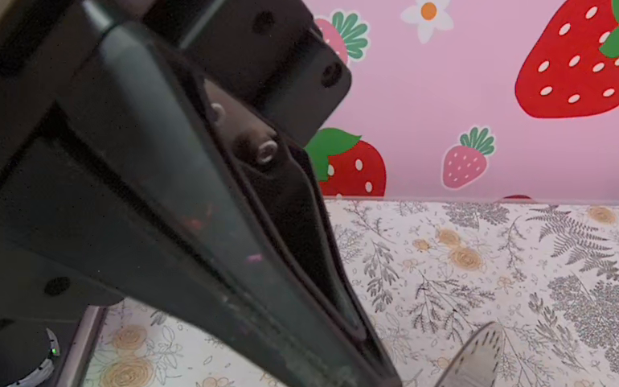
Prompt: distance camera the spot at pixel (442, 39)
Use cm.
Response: 65.9 cm.

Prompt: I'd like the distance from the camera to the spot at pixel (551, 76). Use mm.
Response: 677 mm.

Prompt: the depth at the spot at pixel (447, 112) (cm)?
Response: 70.3 cm.

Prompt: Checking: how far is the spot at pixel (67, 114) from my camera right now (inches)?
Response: 4.6 in.

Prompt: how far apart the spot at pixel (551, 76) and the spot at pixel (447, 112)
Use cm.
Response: 14.5 cm.

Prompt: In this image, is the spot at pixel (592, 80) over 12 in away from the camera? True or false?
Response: True.

